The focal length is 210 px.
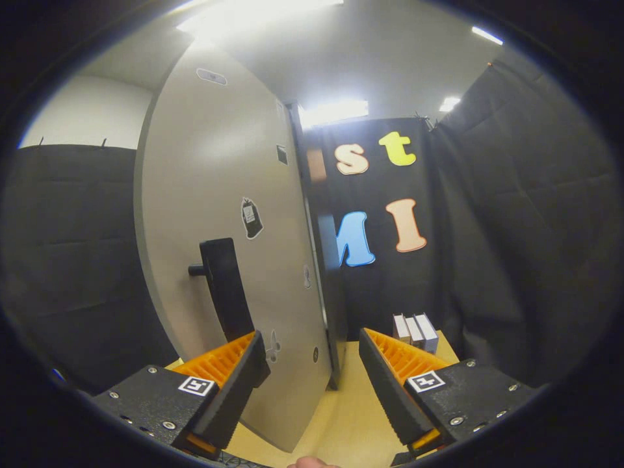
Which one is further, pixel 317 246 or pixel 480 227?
pixel 480 227

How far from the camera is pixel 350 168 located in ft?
3.44

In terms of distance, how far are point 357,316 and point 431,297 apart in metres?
0.37

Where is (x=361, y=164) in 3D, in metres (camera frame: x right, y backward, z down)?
(0.253, -1.034, -0.414)

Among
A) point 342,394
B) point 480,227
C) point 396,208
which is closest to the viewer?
point 342,394

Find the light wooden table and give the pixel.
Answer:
[346, 416]

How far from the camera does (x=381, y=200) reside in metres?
0.97

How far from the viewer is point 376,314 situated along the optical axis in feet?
2.95

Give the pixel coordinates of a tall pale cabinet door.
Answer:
[216, 214]

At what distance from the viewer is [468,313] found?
2.184ft

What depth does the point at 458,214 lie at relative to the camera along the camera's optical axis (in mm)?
768

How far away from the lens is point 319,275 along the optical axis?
425mm

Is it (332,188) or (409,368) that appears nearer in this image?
(409,368)

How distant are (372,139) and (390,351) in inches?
46.89

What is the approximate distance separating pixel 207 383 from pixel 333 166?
3.711ft

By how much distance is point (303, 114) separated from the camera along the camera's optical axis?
0.44 m

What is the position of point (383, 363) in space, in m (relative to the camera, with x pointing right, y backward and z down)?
(0.040, -0.092, 0.082)

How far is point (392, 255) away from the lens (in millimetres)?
919

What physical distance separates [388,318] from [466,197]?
718 millimetres
